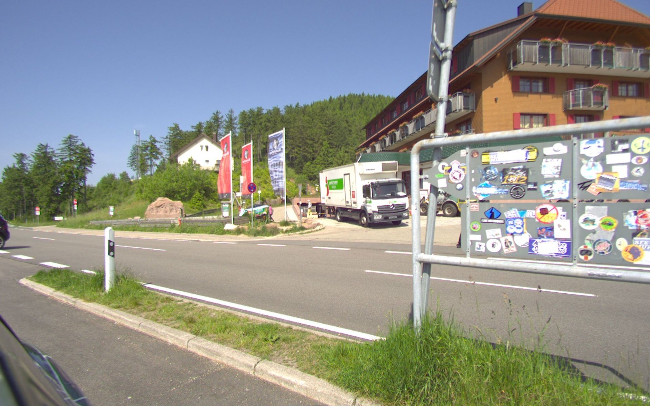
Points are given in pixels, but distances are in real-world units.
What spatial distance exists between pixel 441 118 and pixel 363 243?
1211 cm

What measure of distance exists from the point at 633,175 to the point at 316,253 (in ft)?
32.5

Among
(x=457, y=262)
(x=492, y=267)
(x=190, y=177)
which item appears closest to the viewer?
(x=492, y=267)

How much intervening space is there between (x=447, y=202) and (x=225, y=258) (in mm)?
17747

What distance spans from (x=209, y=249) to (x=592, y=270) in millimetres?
11838

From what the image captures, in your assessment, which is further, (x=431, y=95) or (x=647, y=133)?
(x=431, y=95)

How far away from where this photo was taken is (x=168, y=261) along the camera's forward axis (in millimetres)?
10053

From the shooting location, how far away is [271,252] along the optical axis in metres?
11.8

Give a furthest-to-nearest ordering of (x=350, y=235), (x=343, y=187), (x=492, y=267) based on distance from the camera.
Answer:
(x=343, y=187) > (x=350, y=235) > (x=492, y=267)

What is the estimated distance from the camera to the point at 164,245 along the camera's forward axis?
1613 centimetres

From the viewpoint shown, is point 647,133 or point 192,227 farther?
point 192,227

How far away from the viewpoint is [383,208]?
18.1 metres

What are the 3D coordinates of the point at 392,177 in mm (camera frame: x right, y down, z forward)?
(4338, -1434, 20193)

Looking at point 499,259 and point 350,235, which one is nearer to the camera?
point 499,259

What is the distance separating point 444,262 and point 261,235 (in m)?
11.4

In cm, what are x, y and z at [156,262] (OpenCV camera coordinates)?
(-469, 169, 969)

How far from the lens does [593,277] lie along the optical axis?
663cm

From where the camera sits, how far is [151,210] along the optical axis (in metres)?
34.7

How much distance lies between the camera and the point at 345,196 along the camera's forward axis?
21228 millimetres

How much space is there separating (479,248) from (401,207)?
8.43m

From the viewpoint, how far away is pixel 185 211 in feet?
129

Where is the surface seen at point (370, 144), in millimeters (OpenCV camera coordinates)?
(8275, -9097, 55666)

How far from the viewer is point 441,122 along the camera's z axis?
2.33 m
